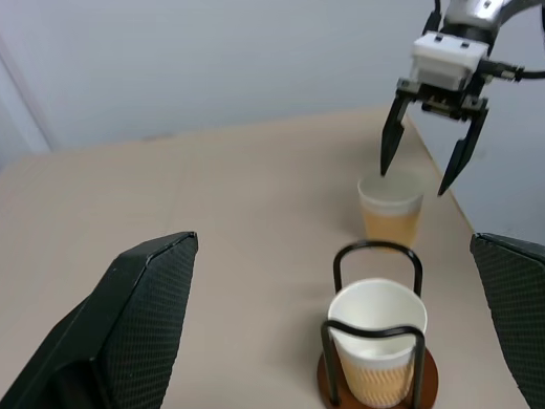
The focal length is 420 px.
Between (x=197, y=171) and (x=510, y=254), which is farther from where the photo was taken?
(x=197, y=171)

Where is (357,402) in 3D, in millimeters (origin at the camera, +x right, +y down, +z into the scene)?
(71, 165, 335)

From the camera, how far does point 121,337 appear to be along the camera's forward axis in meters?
0.064

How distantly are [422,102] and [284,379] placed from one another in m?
0.279

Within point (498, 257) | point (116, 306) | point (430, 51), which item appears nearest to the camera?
point (116, 306)

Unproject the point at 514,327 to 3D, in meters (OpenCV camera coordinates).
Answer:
(0.050, 0.026, 0.082)

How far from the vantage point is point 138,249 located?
84 millimetres

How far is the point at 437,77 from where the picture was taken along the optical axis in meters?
0.306

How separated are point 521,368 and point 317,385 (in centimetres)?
31.1

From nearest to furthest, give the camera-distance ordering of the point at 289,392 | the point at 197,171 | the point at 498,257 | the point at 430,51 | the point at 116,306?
the point at 116,306 → the point at 498,257 → the point at 430,51 → the point at 289,392 → the point at 197,171

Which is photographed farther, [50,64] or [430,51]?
[50,64]

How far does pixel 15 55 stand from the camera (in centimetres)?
87.7

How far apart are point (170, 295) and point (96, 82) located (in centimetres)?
92.9

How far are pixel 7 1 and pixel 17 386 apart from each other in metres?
0.996

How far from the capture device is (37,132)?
96.9 centimetres

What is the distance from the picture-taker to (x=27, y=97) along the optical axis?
0.925m

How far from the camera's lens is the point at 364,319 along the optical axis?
12.78 inches

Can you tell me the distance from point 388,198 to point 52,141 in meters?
0.850

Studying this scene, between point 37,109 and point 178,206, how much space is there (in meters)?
0.552

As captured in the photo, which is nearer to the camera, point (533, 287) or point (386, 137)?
point (533, 287)

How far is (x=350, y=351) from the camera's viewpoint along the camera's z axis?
0.918 feet

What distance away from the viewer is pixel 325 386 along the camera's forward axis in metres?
0.354

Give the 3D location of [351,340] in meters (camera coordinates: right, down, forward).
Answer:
(0.058, 0.100, 0.297)
